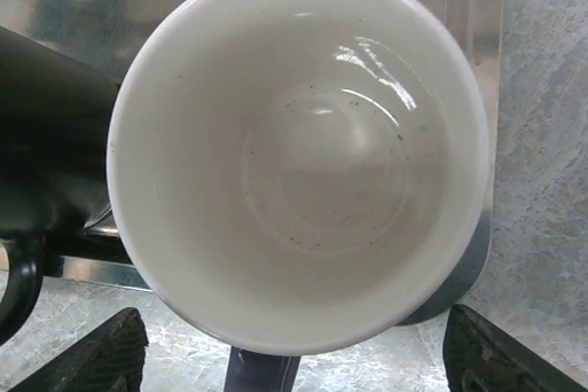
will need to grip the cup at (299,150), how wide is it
About 8.5 centimetres
